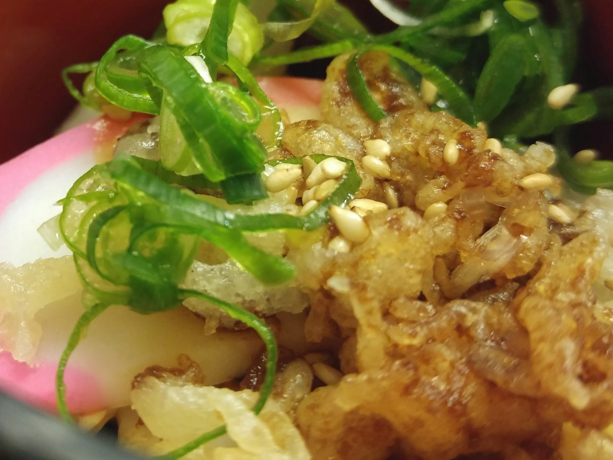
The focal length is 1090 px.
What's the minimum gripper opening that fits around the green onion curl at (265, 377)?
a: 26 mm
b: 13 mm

b: 13 mm

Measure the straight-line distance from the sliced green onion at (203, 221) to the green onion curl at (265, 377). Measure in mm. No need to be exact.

16 mm.

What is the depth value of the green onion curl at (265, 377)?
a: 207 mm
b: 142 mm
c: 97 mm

c: 97 mm

